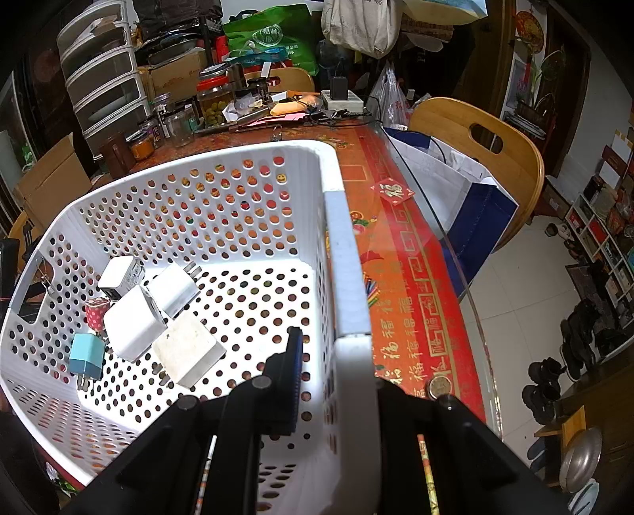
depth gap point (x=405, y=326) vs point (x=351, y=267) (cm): 11.9
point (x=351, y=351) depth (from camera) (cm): 6.7
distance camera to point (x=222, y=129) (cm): 51.3
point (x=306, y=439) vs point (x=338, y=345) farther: point (x=306, y=439)
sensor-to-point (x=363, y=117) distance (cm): 51.4
